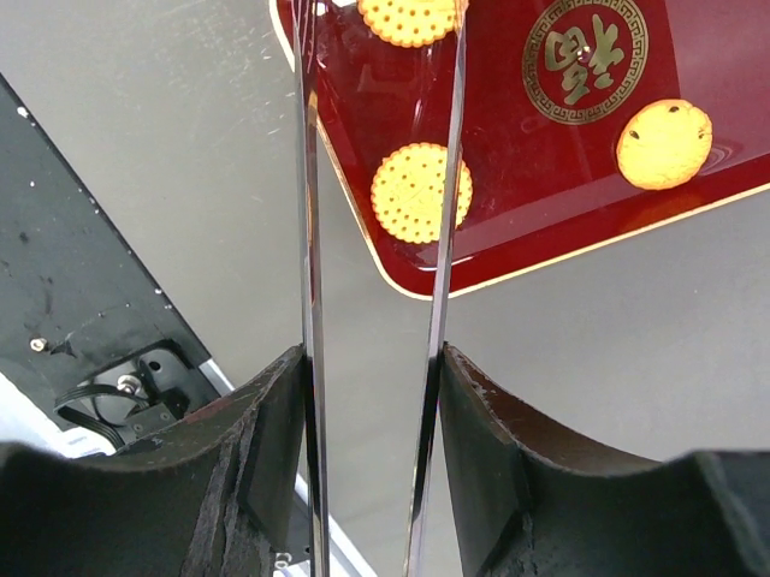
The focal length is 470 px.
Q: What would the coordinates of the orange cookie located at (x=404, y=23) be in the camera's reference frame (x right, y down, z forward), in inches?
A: (0.3, -4.3, 7.5)
